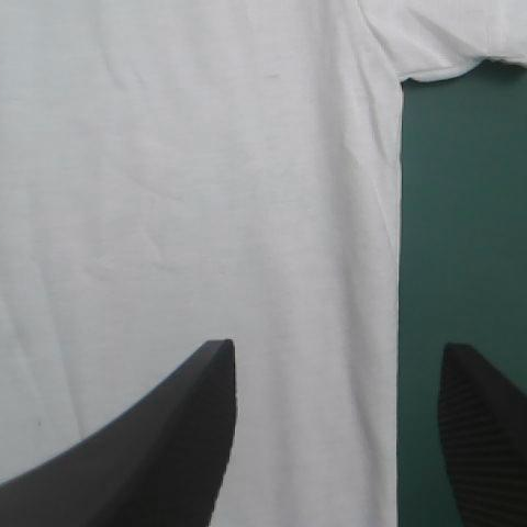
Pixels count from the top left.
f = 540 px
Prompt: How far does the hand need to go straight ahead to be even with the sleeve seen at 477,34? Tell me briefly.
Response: Looks like 15.0 centimetres.

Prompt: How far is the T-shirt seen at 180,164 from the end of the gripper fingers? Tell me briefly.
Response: 14.6 centimetres.

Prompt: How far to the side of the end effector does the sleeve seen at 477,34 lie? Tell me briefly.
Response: My estimate is 6.1 centimetres to the right.

